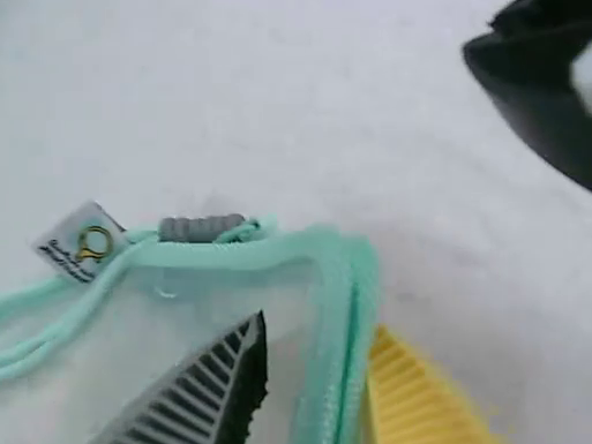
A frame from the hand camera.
- the small tag how wide
A rough figure will do. Spell it out.
- Three centimetres.
- Camera-to-small tag range? A rough figure will do. Spell it out.
- Twenty-two centimetres.
